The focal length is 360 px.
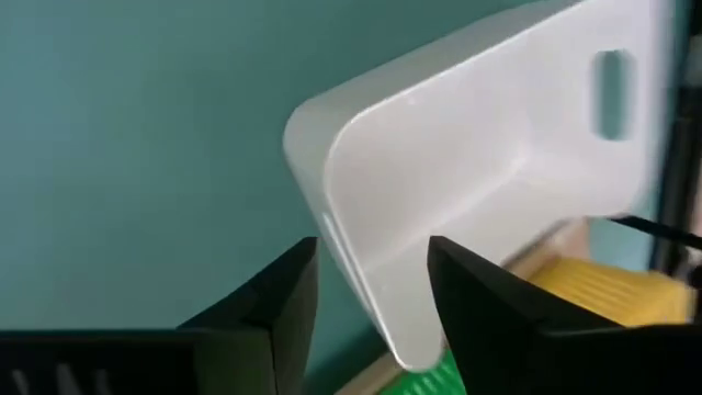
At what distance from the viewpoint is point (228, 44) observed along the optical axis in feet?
0.561

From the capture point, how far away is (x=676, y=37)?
0.320 m

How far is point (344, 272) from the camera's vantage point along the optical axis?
0.247 metres

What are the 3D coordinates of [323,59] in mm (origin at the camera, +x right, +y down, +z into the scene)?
(-14, -74, 194)

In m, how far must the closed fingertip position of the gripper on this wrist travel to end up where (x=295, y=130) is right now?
0.097

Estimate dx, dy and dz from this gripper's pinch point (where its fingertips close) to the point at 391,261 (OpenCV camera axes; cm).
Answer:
(1.9, 2.7, 13.9)

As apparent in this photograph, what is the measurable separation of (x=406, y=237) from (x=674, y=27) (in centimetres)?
31.3

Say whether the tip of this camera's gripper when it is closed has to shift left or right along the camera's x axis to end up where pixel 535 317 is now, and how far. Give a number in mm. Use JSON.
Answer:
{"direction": "right", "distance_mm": 23}

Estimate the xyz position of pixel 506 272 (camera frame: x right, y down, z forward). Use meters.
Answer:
(0.037, 0.018, 0.083)

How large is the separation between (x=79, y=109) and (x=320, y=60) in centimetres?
11.5

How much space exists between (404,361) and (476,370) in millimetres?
112

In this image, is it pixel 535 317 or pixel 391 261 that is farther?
pixel 391 261

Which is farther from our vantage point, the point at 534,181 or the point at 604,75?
the point at 604,75

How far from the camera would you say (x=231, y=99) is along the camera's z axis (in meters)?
0.179

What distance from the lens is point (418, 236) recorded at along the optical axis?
25.6cm

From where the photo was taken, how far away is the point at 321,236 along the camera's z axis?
0.231 meters

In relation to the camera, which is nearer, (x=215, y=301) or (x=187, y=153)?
(x=187, y=153)

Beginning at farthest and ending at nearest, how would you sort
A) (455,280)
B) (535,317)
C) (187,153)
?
(187,153)
(455,280)
(535,317)

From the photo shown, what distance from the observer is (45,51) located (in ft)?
0.464

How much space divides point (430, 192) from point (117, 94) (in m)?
0.195

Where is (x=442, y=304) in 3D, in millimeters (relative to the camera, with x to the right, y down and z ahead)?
(26, 29, 97)

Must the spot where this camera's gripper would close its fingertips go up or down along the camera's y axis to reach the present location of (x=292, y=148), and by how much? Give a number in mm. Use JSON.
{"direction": "up", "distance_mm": 44}

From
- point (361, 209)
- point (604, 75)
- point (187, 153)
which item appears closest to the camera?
point (187, 153)

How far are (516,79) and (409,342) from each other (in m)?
0.190

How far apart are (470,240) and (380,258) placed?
0.202ft

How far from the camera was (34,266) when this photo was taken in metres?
0.162

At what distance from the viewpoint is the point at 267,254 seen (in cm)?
21.6
